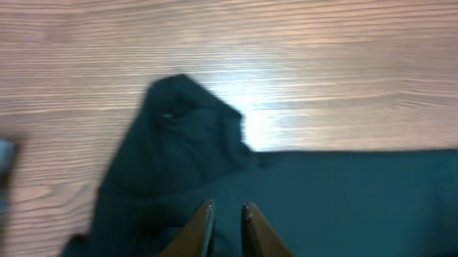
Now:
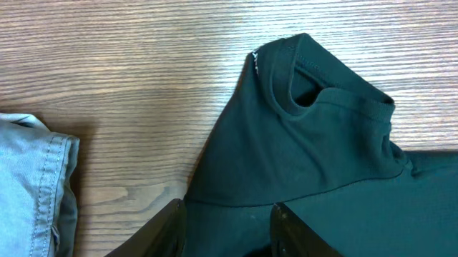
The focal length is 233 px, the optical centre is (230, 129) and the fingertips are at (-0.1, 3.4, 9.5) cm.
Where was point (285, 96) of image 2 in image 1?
[168, 113]
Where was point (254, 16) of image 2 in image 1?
[152, 62]
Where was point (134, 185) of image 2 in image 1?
[57, 184]
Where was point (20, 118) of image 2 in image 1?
out of view
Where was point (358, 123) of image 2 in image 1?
[221, 132]
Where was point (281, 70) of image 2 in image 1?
[166, 97]
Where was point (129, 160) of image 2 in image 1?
[53, 164]
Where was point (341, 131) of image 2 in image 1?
[210, 139]
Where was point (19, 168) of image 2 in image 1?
out of view
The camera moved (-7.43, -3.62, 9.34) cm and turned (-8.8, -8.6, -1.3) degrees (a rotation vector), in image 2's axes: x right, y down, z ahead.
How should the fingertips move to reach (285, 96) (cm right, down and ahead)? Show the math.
Same point in image 1: (168, 113)
Lens distortion: small
Corrected for the turn = (168, 113) rotated by (8.8, 8.6, 1.3) degrees = (204, 76)
Parallax in x = 204 - 285 = -81 px
Pixels from centre = 204 - 230 = -26 px
Depth = (focal length * move right - pixels from centre * move ahead) / parallax = (233 * (-7.43) - (-26) * 9.34) / (-81) = (-1731.19 - (-242.84)) / (-81) = -1488.35 / (-81) = 18.4 cm
Right of the camera = (x - centre x) * depth / focal length = (285 - 230) * 18.4 / 233 = 4.3 cm
Down from the camera = (y - centre y) * depth / focal length = (96 - 129) * 18.4 / 233 = -2.6 cm
From the fingertips = (right, down, depth) - fingertips = (4.3, -2.6, 18.4) - (-0.1, 3.4, 9.5) = (4.4, -6.0, 8.9) cm
Would the fingertips close on that exact spot? no
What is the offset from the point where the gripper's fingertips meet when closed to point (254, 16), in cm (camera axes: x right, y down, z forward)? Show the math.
Same point in image 1: (152, 62)
Lens distortion: small
Corrected for the turn = (152, 62) rotated by (8.8, 8.6, 1.3) degrees = (188, 23)
Parallax in x = 188 - 254 = -66 px
Pixels from centre = 188 - 230 = -42 px
Depth = (focal length * move right - pixels from centre * move ahead) / parallax = (233 * (-7.43) - (-42) * 9.34) / (-66) = (-1731.19 - (-392.28)) / (-66) = -1338.91 / (-66) = 20.3 cm
Right of the camera = (x - centre x) * depth / focal length = (254 - 230) * 20.3 / 233 = 2.1 cm
Down from the camera = (y - centre y) * depth / focal length = (16 - 129) * 20.3 / 233 = -9.8 cm
From the fingertips = (right, down, depth) - fingertips = (2.1, -9.8, 20.3) - (-0.1, 3.4, 9.5) = (2.2, -13.2, 10.8) cm
Would the fingertips close on that exact spot? no
